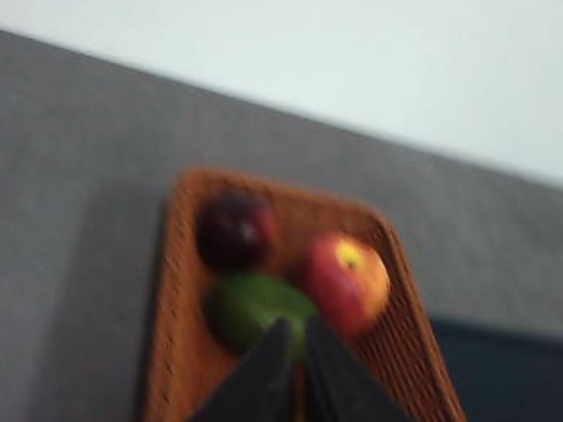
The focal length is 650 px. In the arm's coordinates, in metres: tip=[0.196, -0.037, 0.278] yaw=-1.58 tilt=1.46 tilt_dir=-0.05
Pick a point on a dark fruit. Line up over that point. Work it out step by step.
Dark fruit: pixel (237, 230)
Spot straight below the gripper: below the picture
Gap right in the picture ≈ 0.012 m
Gap up in the picture ≈ 0.320 m
Picture right, in the arm's axes = (cos(yaw), sin(yaw)) = (cos(-1.58), sin(-1.58)) = (-0.009, -1.000)
Picture up, in the arm's axes = (-sin(yaw), cos(yaw)) = (1.000, -0.009)
Move = gap right * picture right + gap up * picture up = 0.012 * (-0.009, -1.000) + 0.320 * (1.000, -0.009) = (0.320, -0.015) m
Target = tip + move = (0.196, -0.037) + (0.320, -0.015) = (0.516, -0.052) m
Distance to move = sqrt(0.320^2 + (-0.015)^2) = 0.320 m
Lined up before the move (within 0.02 m)? 0.320 >= 0.02, so no
